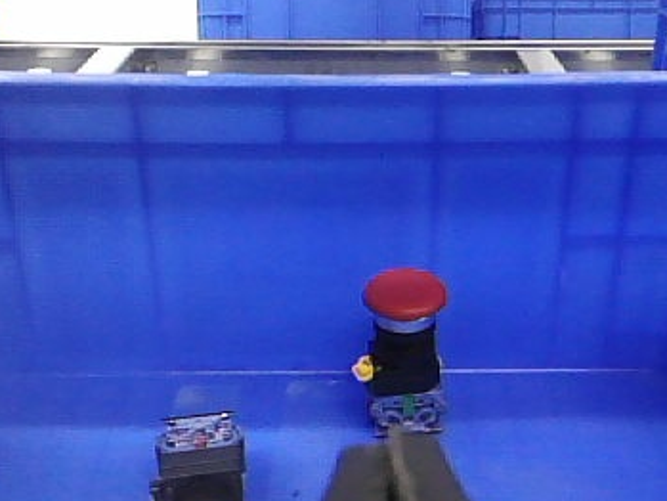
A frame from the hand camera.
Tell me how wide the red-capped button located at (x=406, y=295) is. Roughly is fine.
4 centimetres
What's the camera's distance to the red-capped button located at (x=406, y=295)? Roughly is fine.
Somewhere near 40 centimetres.
